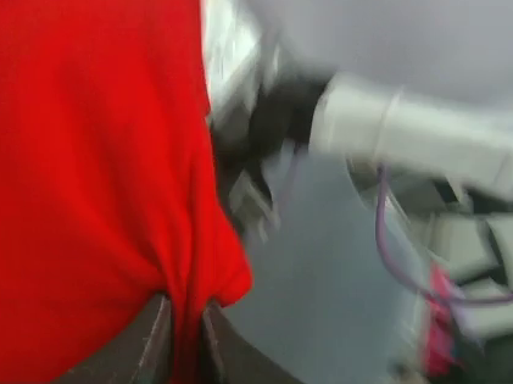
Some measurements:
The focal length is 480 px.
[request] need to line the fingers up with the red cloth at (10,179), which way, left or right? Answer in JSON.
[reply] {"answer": "left"}
